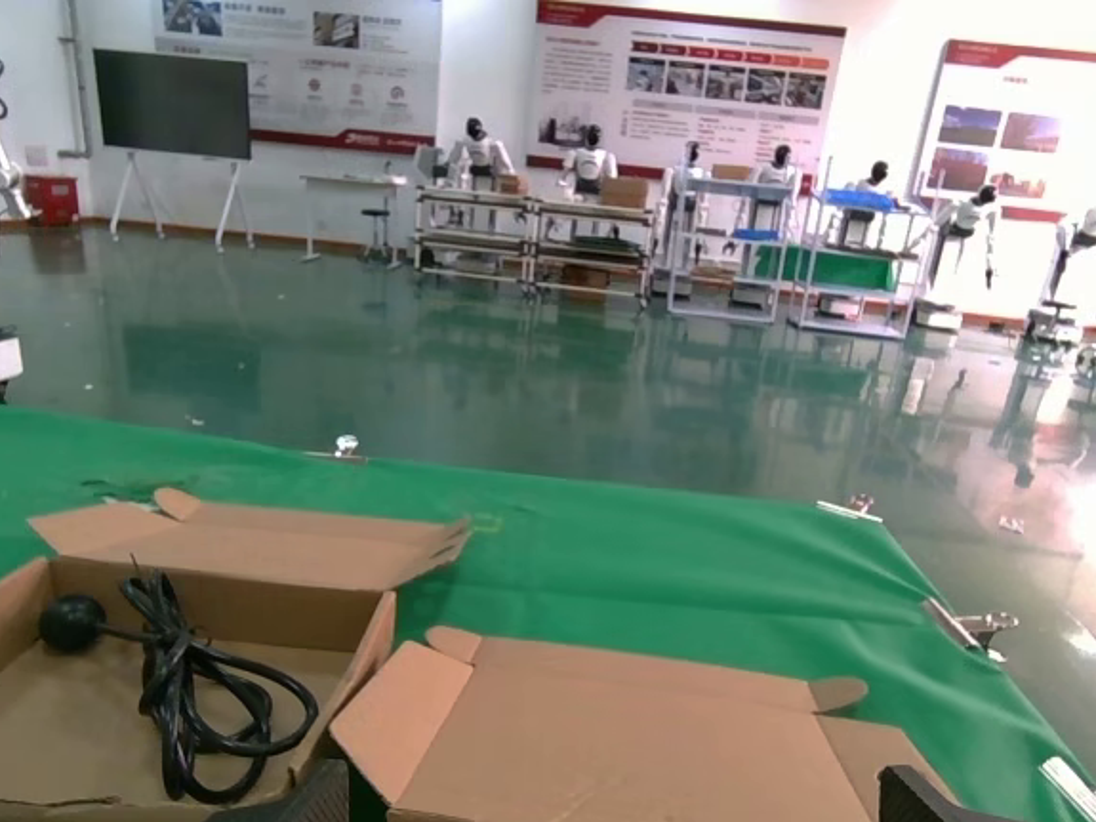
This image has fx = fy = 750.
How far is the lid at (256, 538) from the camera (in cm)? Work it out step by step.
True size: about 30.9 cm
Opposite edges: (47, 516), (450, 560)
Size in the image = sqrt((450 - 47)^2 + (560 - 516)^2) = 405 px
Distance = focal length * true size / size in the image = 750 * 30.9 / 405 = 57.2 cm
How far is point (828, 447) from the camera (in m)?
3.86
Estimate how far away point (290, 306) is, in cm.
532.7
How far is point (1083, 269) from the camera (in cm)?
637.2
